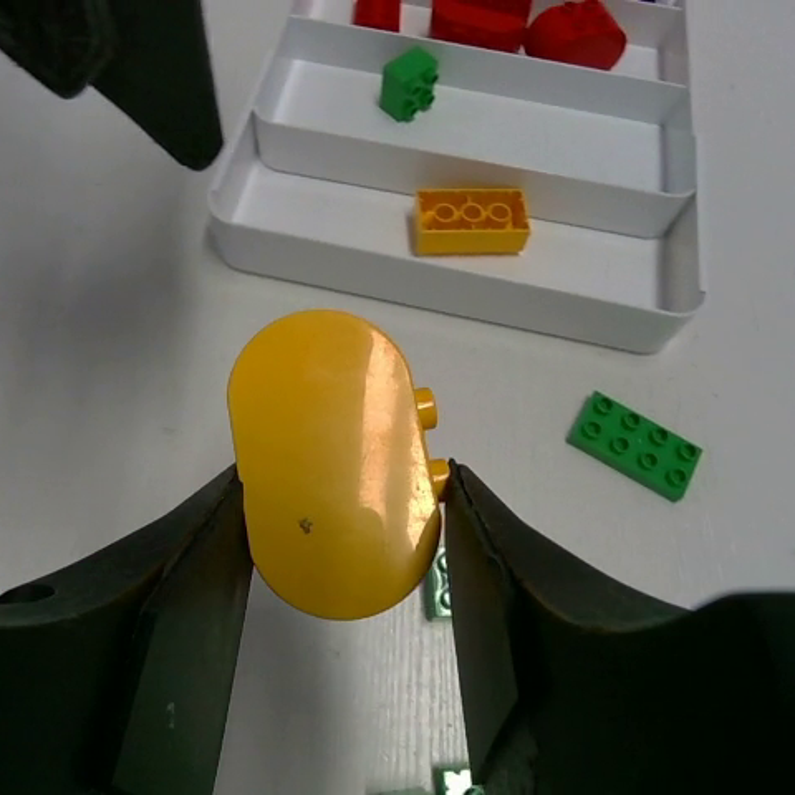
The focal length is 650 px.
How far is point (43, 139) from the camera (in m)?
0.407
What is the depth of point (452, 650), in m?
0.298
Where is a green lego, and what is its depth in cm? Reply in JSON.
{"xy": [608, 431], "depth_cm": 33.9}
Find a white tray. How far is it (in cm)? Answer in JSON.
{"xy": [318, 178], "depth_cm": 40.4}
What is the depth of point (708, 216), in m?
0.415
